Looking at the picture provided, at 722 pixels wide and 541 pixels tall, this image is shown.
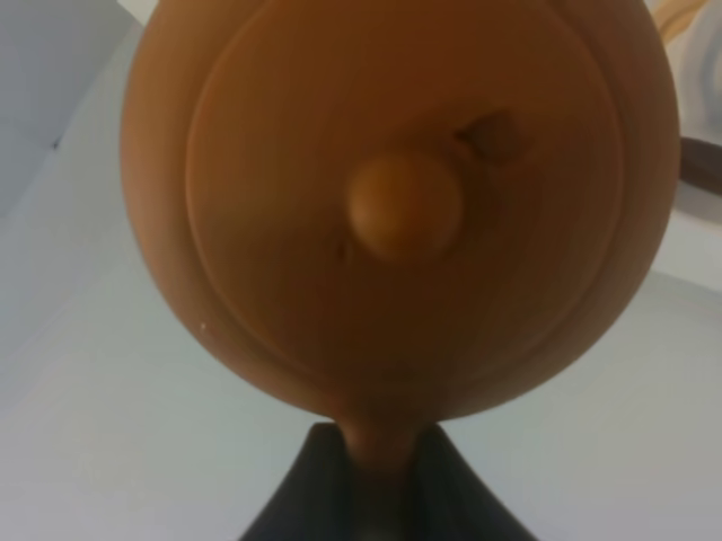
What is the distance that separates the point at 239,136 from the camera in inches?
3.64

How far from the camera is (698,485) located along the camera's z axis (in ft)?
1.08

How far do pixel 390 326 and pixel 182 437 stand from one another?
1.250ft

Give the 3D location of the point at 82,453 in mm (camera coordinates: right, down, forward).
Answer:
(-194, 122, 471)

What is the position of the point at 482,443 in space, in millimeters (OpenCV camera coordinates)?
(62, 90, 367)

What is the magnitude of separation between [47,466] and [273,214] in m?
0.46

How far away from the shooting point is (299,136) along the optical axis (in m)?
0.09

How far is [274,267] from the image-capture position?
9.8cm

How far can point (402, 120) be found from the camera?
90 mm

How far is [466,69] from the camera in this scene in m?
0.09

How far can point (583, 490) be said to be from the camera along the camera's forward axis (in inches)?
13.65

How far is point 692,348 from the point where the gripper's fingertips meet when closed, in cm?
26.6

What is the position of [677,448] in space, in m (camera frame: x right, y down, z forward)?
(0.148, 0.083, 0.330)

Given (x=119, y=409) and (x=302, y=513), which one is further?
(x=119, y=409)

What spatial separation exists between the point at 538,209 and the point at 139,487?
1.373 feet

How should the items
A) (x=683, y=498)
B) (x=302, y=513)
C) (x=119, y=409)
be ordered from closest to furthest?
1. (x=302, y=513)
2. (x=683, y=498)
3. (x=119, y=409)

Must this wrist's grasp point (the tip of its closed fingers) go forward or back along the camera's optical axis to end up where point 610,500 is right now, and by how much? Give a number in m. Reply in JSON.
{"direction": "forward", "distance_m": 0.217}

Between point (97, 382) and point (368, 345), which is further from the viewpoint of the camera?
point (97, 382)

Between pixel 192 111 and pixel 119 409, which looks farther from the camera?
pixel 119 409

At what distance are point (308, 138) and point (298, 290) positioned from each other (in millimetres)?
22

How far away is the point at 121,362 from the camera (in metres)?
0.48

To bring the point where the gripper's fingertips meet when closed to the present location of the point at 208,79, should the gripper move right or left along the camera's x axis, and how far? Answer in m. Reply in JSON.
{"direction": "left", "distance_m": 0.025}

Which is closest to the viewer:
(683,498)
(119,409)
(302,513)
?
(302,513)

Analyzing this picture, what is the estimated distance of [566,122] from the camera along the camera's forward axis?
0.09 m

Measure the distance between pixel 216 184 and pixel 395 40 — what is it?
0.03 metres

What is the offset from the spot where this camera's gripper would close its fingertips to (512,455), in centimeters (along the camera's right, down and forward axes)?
(7.3, 6.5, 23.7)
